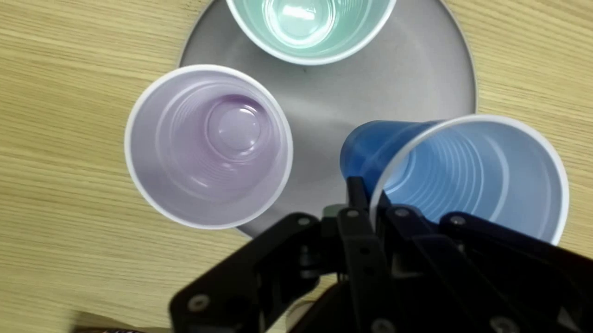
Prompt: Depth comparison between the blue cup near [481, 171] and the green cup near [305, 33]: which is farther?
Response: the green cup

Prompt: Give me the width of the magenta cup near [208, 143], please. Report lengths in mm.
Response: about 93 mm

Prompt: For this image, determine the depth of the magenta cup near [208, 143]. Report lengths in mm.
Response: about 301 mm

